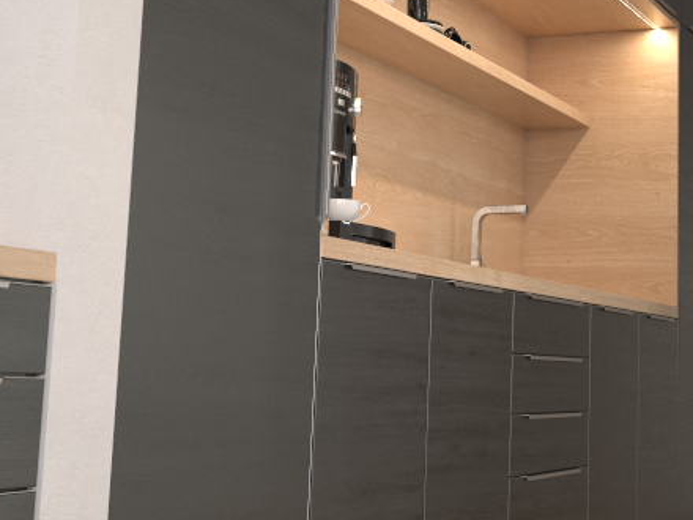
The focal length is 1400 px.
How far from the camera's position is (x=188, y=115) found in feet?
7.49

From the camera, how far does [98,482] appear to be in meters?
2.09

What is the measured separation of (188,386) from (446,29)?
260cm

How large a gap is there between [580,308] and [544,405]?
39 cm

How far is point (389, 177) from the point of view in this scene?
4256mm

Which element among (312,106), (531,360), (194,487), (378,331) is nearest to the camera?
(194,487)

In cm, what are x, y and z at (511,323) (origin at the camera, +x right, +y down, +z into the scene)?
(42, 16, 353)

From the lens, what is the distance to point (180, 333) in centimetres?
227

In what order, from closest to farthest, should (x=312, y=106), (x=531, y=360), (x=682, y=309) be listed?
1. (x=312, y=106)
2. (x=531, y=360)
3. (x=682, y=309)

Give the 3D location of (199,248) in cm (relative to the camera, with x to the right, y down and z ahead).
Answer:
(-24, -2, 231)

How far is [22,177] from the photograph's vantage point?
2049 millimetres

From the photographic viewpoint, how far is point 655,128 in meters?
5.04

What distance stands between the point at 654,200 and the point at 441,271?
2.08m

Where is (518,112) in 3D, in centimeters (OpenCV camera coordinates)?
(61, -52, 493)

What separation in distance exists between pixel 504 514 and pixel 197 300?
1452 mm

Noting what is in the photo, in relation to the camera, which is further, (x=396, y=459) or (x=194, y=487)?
(x=396, y=459)

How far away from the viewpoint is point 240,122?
242 cm

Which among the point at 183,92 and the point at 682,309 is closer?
the point at 183,92

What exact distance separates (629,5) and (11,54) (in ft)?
10.2

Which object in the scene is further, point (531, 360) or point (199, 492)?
point (531, 360)

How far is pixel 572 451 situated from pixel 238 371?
1759mm

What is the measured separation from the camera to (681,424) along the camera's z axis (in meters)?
4.98

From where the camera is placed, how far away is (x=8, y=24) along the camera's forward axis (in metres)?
2.09
